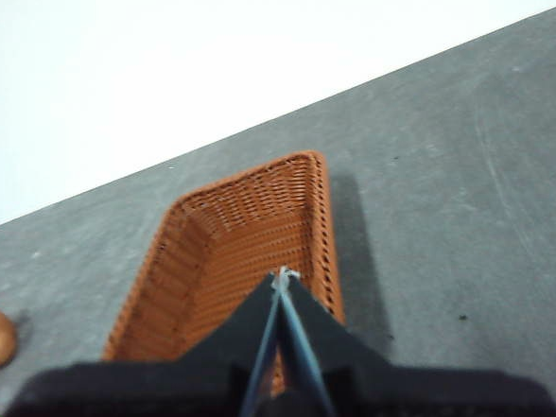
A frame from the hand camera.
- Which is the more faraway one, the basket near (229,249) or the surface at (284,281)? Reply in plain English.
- The basket near (229,249).
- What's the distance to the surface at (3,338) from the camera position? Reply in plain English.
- That's 49.4 centimetres.
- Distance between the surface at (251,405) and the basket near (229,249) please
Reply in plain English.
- About 40.4 centimetres apart.
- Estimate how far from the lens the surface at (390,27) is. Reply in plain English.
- 68.6 centimetres from the camera.
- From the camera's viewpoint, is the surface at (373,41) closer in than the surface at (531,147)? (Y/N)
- N
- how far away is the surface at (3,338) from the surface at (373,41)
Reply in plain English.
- Somewhere around 66.5 centimetres.
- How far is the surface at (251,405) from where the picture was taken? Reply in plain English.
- I'd say 7.9 centimetres.
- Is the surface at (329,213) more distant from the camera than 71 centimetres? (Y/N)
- N
